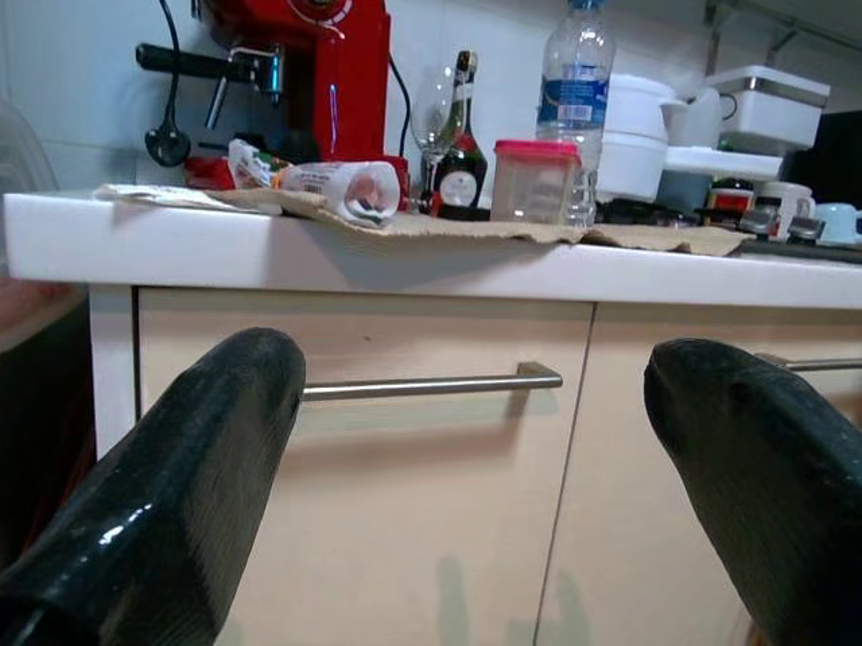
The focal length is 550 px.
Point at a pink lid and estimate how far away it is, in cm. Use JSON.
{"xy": [507, 147], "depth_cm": 42.8}
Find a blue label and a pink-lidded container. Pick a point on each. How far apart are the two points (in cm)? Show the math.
Blue label: pixel (575, 104), depth ≈ 49.3 cm
Pink-lidded container: pixel (534, 182), depth ≈ 43.0 cm
Difference across the image ≈ 9.9 cm
Depth difference = 49.3 - 43.0 = 6.3 cm
Distance = √(difference across the image² + depth difference²) = √(9.9² + 6.3²) = 11.7 cm
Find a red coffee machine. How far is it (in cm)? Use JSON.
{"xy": [321, 50], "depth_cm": 62.5}
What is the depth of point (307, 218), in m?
0.288
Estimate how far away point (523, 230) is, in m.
0.329
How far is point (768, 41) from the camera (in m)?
1.156
